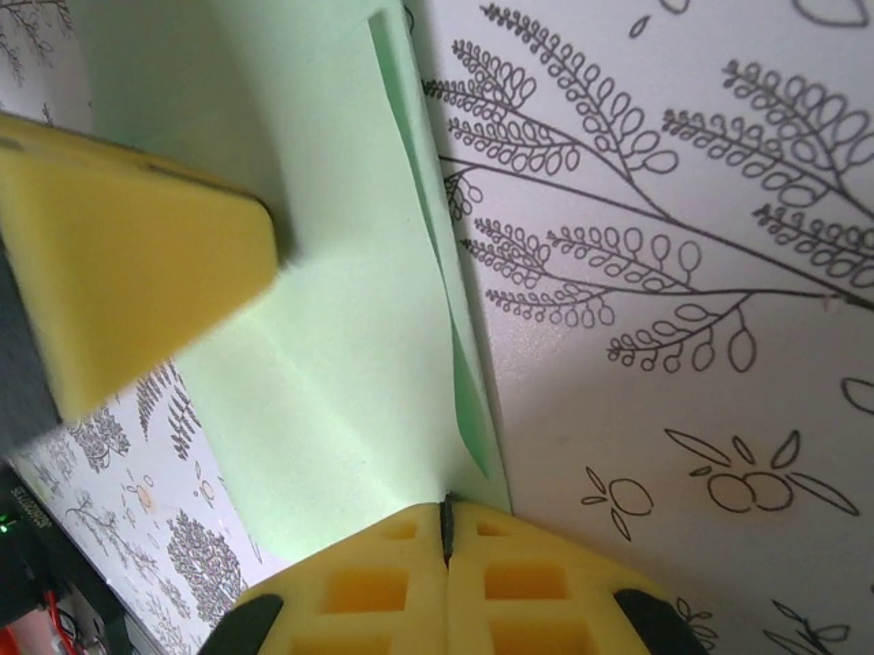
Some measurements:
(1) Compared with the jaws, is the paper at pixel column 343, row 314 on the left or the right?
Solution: Left
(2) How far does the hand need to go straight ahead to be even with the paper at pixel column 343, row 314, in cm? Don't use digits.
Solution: Two centimetres
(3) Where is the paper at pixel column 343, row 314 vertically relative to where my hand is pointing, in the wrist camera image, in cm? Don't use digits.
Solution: Up: three centimetres
